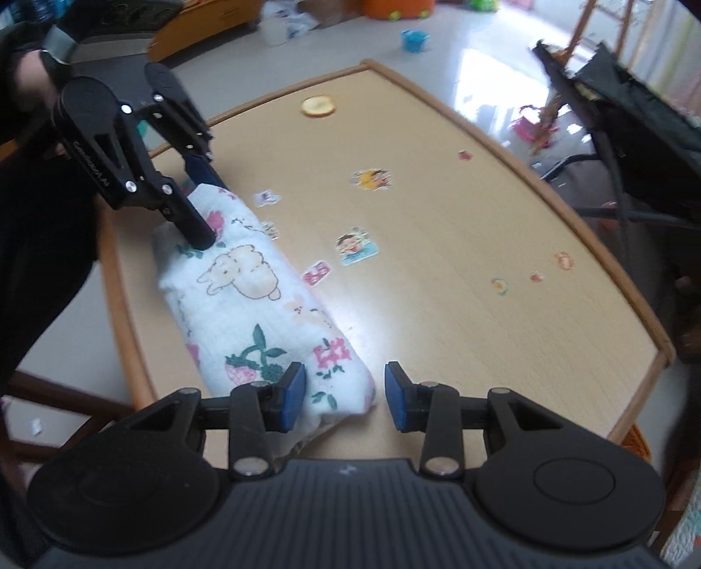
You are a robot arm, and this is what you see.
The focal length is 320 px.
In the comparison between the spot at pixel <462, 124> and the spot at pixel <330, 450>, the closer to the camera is the spot at pixel <330, 450>.
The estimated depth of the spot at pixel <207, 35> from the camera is 1327 mm.
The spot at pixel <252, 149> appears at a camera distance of 303 mm.
